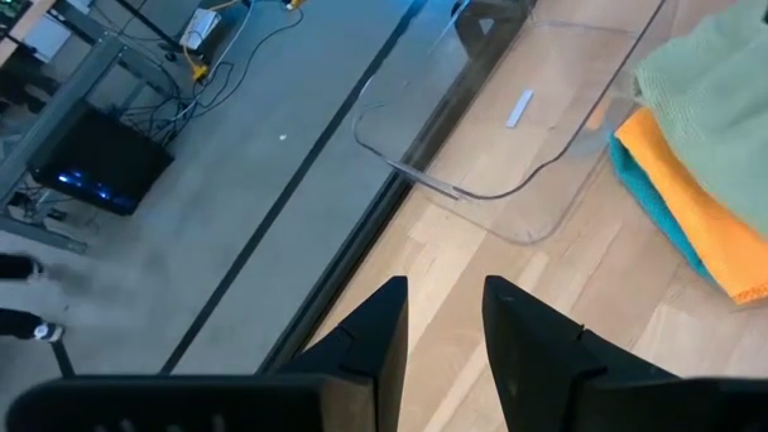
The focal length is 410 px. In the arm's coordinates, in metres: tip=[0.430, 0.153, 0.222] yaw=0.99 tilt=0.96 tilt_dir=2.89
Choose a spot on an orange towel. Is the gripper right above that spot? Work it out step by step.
Orange towel: pixel (756, 272)
Where the gripper would land: (559, 408)
Error right in the picture ~ 0.129 m
Error up in the picture ~ 0.062 m
Picture right, in the arm's axes = (cos(yaw), sin(yaw)) = (cos(0.99), sin(0.99)) = (0.549, 0.836)
Picture up, in the arm's axes = (-sin(yaw), cos(yaw)) = (-0.836, 0.549)
Move = error right * picture right + error up * picture up = 0.129 * (0.549, 0.836) + 0.062 * (-0.836, 0.549) = (0.019, 0.142) m
Goal = tip + move = (0.430, 0.153) + (0.019, 0.142) = (0.449, 0.295) m
Distance to move = sqrt(0.019**2 + 0.142**2) = 0.143 m
Lined up (within 0.02 m)? 0.143 >= 0.02, so no
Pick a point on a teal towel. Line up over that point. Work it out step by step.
Teal towel: pixel (633, 177)
Where the gripper would land: (559, 408)
Error right in the picture ~ 0.087 m
Error up in the picture ~ 0.157 m
Picture right, in the arm's axes = (cos(yaw), sin(yaw)) = (cos(0.99), sin(0.99)) = (0.549, 0.836)
Picture up, in the arm's axes = (-sin(yaw), cos(yaw)) = (-0.836, 0.549)
Move = error right * picture right + error up * picture up = 0.087 * (0.549, 0.836) + 0.157 * (-0.836, 0.549) = (-0.083, 0.159) m
Goal = tip + move = (0.430, 0.153) + (-0.083, 0.159) = (0.347, 0.312) m
Distance to move = sqrt((-0.083)**2 + 0.159**2) = 0.179 m
Lined up before moving (within 0.02 m)? 0.179 >= 0.02, so no
